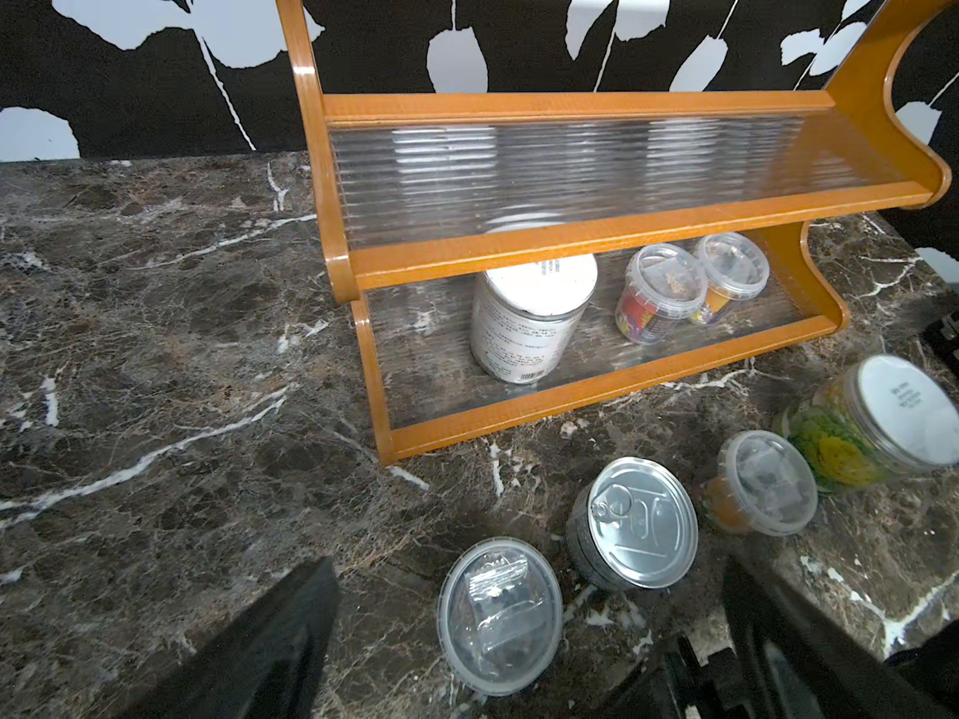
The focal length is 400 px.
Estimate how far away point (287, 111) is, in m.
0.449
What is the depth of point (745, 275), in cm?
37.3
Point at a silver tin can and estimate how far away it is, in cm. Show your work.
Position in the image: (632, 523)
Opposite edges: (585, 507), (696, 550)
Size in pixels = sqrt((696 - 585)**2 + (550 - 507)**2) = 119 px
True size ~ 7.6 cm
Depth = focal length * true size / size in pixels = 400 * 7.6 / 119 = 25.5 cm
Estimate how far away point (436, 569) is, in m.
0.279
